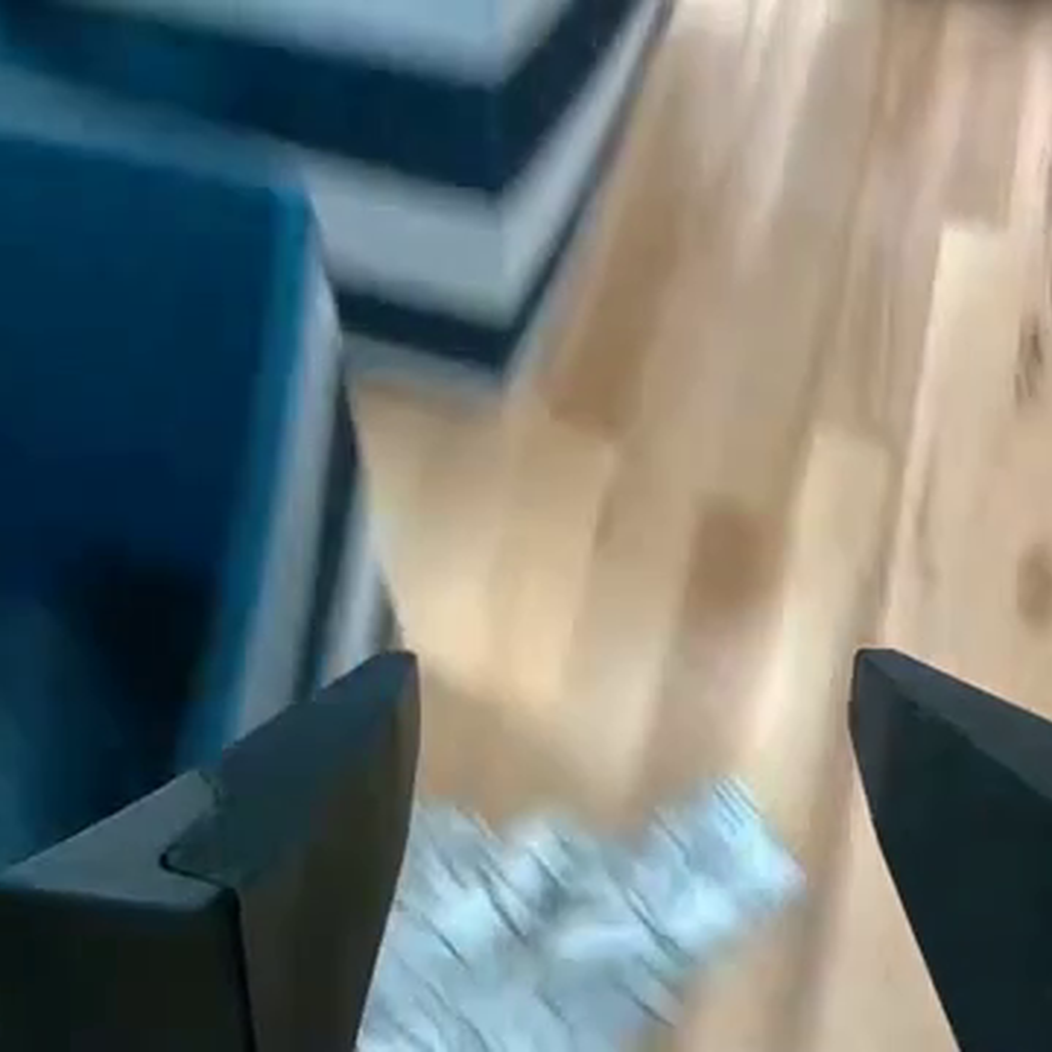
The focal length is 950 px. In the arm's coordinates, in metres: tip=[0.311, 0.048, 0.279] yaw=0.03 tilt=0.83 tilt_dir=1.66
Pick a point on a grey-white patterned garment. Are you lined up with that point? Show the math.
Grey-white patterned garment: at (580, 907)
Spot straight below the gripper: (641, 926)
Offset right in the picture ≈ -0.023 m
Offset up in the picture ≈ 0.007 m
Picture right, in the arm's axes = (cos(yaw), sin(yaw)) = (cos(0.03), sin(0.03)) = (1.000, 0.030)
Picture up, in the arm's axes = (-sin(yaw), cos(yaw)) = (-0.030, 1.000)
Move = offset right × picture right + offset up × picture up = -0.023 × (1.000, 0.030) + 0.007 × (-0.030, 1.000) = (-0.023, 0.006) m
New position = tip + move = (0.311, 0.048) + (-0.023, 0.006) = (0.288, 0.054) m
Distance to move = √((-0.023)² + 0.006²) = 0.024 m
Lined up (within 0.02 m)? 0.024 ≥ 0.02, so no
